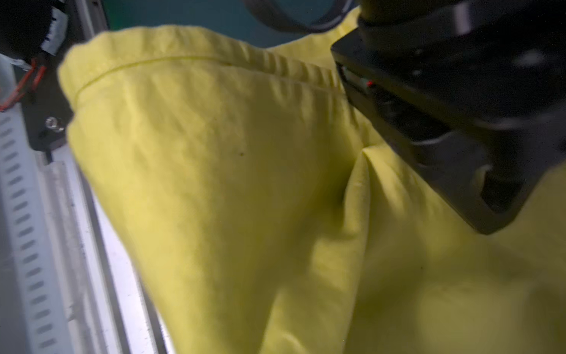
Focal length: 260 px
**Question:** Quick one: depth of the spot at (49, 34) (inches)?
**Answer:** The camera is 7.9 inches from the spot at (49, 34).

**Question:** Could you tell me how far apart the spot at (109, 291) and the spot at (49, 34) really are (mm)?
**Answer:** Close to 202 millimeters.

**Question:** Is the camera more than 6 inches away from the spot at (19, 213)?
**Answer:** Yes

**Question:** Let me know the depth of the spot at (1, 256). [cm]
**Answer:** 21.9 centimeters from the camera.

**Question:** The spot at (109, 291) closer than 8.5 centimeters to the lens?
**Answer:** No

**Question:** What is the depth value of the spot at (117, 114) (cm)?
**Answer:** 6.0 centimeters or so.

